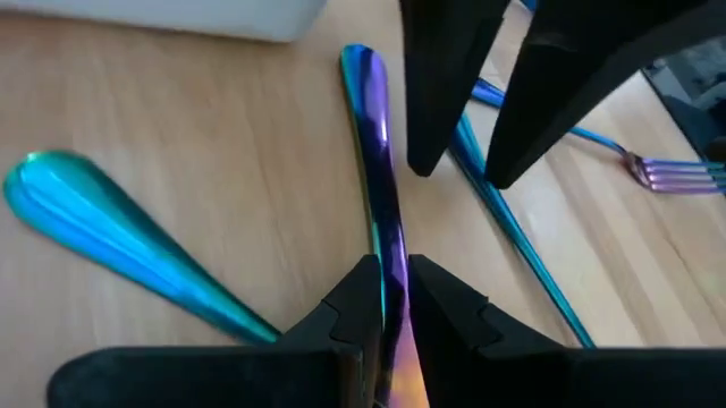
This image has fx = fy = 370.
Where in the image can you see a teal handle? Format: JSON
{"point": [114, 244]}
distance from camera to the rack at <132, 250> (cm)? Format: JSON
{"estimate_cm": null}
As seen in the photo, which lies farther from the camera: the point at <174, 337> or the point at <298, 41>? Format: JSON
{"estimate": "point at <298, 41>"}
